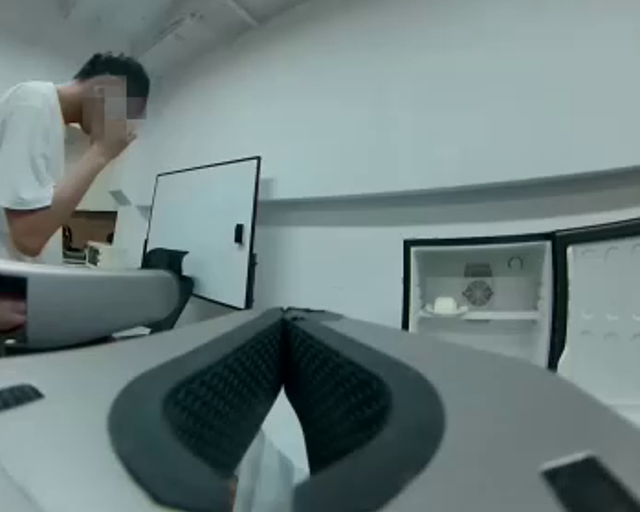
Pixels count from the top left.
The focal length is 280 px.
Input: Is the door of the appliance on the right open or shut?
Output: It is open.
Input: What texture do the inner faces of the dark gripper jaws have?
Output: They have a bumpy, grid-like texture.
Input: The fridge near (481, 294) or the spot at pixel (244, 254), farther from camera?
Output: Comparing the fridge near (481, 294) with the spot at pixel (244, 254), the object at greater depth is the spot at pixel (244, 254).
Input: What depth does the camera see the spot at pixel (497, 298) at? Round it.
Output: The depth of the spot at pixel (497, 298) is 87 cm.
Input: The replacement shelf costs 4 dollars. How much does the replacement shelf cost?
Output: The replacement shelf costs 4 dollars.
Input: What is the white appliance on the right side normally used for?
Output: It is normally used to keep food and drinks cold.
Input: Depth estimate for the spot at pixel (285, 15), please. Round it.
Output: The camera sees the spot at pixel (285, 15) at a depth of 161 cm.
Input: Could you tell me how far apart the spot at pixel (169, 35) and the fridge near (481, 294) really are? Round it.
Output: The spot at pixel (169, 35) and the fridge near (481, 294) are 303 cm apart.
